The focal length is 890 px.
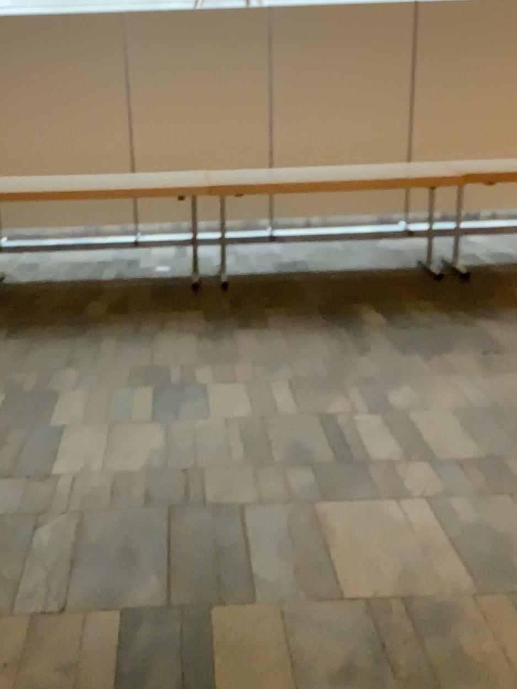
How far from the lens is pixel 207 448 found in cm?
364

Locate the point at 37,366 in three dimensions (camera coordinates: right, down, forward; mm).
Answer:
(-1180, 117, 4679)

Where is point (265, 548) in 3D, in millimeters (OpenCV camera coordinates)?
(22, 663, 2889)

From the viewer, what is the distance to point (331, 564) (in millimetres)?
2797

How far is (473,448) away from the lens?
11.9 feet

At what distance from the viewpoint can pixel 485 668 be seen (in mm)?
2330

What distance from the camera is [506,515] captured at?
3.10 meters

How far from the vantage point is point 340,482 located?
3.35m

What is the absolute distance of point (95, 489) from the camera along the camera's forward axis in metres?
3.28

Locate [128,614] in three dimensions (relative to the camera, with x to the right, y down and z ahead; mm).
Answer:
(-374, 780, 2543)

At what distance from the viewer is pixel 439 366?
4.59 meters

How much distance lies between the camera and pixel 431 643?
2.43m
